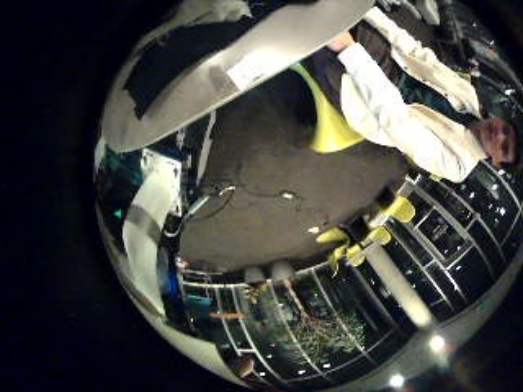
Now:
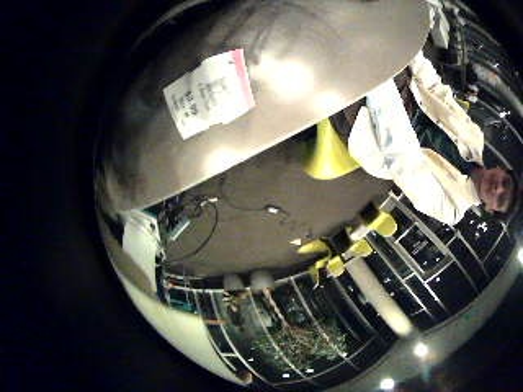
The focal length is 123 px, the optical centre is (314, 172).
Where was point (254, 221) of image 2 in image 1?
[270, 208]
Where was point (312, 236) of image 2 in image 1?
[330, 223]
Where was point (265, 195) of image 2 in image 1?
[280, 180]
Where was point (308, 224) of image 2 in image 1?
[324, 211]
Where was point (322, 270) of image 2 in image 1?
[342, 260]
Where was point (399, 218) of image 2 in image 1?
[417, 202]
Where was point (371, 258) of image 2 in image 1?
[390, 246]
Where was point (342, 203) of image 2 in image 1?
[356, 188]
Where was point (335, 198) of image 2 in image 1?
[349, 182]
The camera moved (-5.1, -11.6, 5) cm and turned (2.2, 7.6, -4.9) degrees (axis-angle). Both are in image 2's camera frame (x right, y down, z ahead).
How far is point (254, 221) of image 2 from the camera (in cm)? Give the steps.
Same point in image 1: (270, 208)
Lens distortion: too large to triangulate
Depth: about 116.5 cm
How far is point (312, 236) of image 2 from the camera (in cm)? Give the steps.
Same point in image 1: (330, 223)
Lens distortion: small
Corrected for the turn = (330, 223) rotated by (-2.2, -7.6, 4.9) degrees = (309, 229)
Parallax in y = 229 - 236 = -7 px, too small to triangulate
Depth: about 202.1 cm
